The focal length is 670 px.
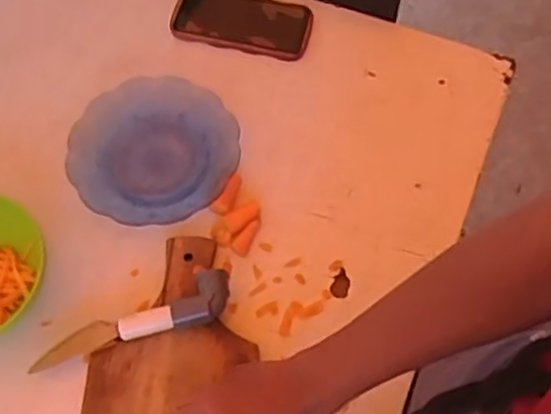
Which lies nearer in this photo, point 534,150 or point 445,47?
point 445,47

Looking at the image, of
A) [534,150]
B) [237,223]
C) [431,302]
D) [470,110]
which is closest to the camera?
[431,302]

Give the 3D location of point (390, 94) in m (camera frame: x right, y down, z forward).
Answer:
(0.136, -0.134, 0.790)

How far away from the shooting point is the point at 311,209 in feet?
2.37

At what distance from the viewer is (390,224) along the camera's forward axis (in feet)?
2.35

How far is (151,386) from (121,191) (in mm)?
211

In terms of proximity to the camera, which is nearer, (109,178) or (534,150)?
(109,178)

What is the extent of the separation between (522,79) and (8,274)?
53.07 inches

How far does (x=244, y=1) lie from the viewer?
85.0 cm

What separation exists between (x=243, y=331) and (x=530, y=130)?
1.16 metres

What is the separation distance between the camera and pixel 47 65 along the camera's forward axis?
0.82m

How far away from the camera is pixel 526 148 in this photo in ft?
5.17

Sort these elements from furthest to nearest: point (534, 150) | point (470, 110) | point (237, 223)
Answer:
point (534, 150), point (470, 110), point (237, 223)

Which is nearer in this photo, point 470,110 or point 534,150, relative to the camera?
point 470,110

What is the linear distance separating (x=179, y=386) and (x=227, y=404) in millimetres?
102

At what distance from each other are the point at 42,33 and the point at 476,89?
54.2 cm

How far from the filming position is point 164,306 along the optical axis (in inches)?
25.37

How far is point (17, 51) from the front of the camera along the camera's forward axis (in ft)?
2.71

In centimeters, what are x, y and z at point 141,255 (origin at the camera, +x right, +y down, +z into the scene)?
(-14.0, 5.1, 69.7)

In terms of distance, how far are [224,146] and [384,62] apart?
222 mm

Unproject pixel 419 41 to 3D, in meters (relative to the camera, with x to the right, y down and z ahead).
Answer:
(0.173, -0.199, 0.803)

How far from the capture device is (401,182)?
0.74 meters

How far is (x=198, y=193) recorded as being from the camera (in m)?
0.72
